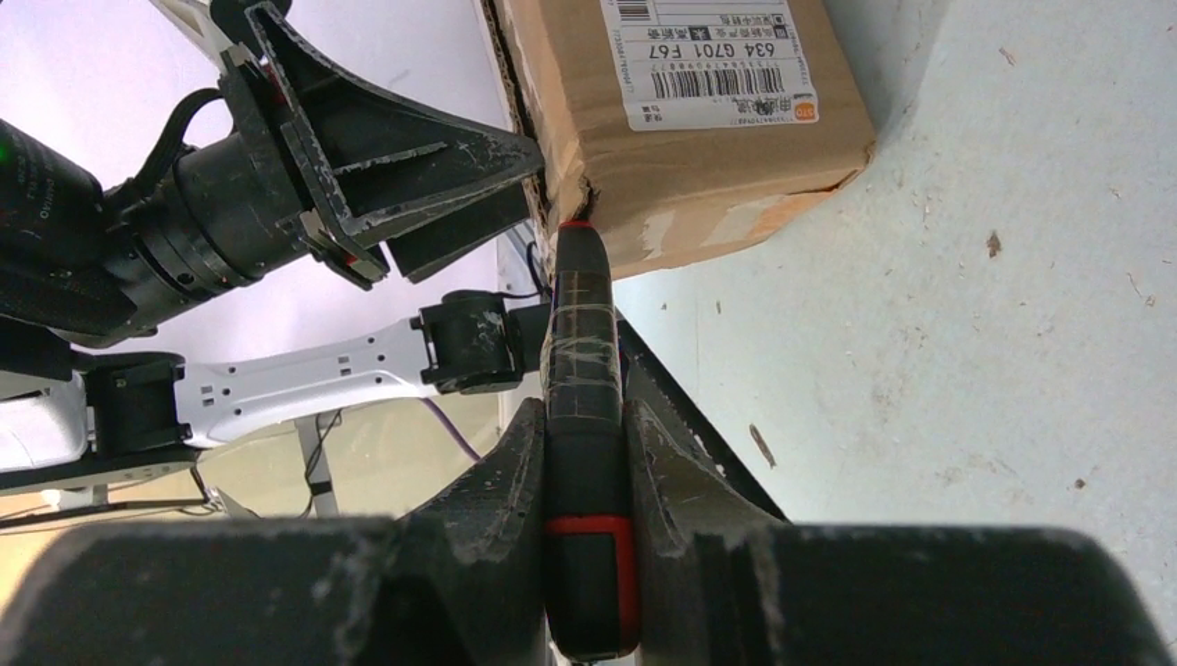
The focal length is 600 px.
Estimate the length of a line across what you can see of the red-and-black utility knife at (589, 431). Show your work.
Real size ≈ 1.4 cm
Edges: (546, 434), (622, 429)
Apparent size = √((622 - 546)² + (434 - 429)²) = 76 px
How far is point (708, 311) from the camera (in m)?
0.372
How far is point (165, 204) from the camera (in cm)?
23.2
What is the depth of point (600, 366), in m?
0.125
